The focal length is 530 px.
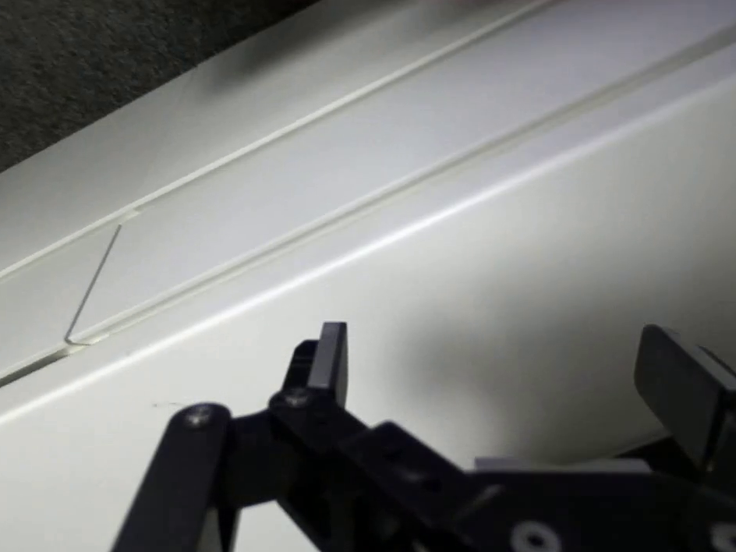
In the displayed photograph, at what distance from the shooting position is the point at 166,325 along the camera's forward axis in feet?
1.037

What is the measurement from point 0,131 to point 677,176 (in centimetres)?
121.3

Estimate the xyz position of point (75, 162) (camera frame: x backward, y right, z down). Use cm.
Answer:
(-79.1, -42.4, -16.5)

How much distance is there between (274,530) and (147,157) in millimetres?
434

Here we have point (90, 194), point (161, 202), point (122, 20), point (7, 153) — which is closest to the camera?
point (161, 202)

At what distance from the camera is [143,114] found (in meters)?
0.844

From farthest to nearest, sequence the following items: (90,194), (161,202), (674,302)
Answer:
(90,194)
(161,202)
(674,302)

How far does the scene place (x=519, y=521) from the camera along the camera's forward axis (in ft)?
0.243

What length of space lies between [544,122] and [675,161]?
0.072 m

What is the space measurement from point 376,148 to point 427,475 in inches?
12.42

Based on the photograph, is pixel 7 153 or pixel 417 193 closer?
pixel 417 193

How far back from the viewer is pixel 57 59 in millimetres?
1017

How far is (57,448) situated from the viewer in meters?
0.349

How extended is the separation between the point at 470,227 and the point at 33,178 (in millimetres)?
804

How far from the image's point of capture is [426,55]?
47.5 centimetres

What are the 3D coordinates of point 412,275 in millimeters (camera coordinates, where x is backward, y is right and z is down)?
(-302, 26, 0)

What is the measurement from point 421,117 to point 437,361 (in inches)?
6.89

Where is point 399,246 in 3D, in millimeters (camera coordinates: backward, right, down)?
(-290, 18, -16)

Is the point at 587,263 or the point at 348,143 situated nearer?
the point at 587,263

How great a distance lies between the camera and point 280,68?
0.679 m

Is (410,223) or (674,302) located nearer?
(410,223)

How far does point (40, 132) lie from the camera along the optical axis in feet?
3.568

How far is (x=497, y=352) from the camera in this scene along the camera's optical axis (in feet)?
1.135
